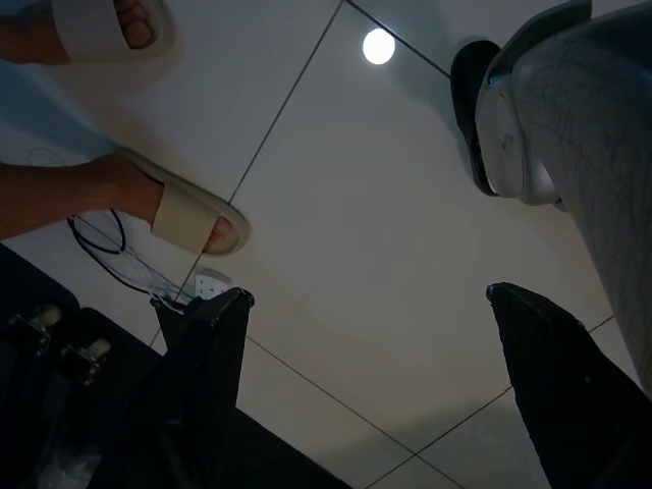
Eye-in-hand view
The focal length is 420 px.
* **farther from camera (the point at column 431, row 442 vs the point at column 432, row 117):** The point at column 431, row 442
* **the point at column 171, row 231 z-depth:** 0.661 m
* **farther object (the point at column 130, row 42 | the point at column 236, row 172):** The point at column 236, row 172
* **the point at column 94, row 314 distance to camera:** 0.885 m
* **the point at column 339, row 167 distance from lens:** 0.631 m
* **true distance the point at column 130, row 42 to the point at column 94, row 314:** 0.591 m
